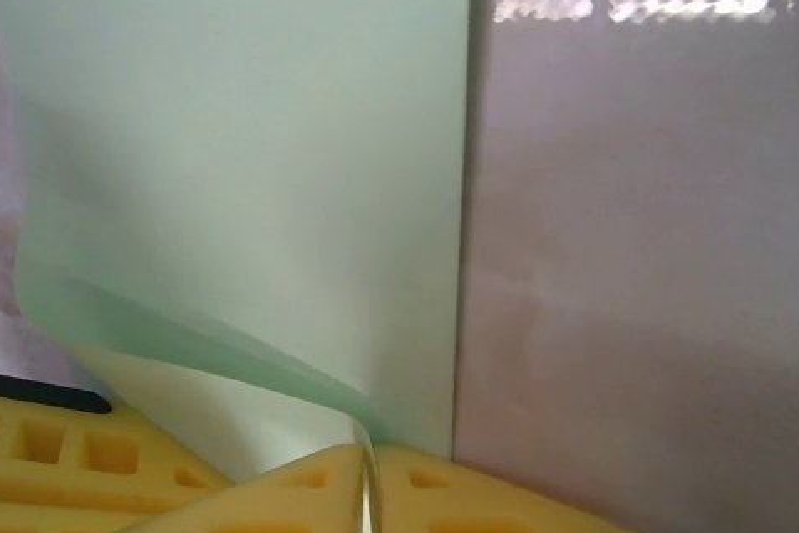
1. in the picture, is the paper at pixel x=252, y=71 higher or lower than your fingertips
Higher.
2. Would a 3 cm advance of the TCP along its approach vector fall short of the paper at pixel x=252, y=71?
No.
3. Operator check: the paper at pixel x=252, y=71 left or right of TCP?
Left.
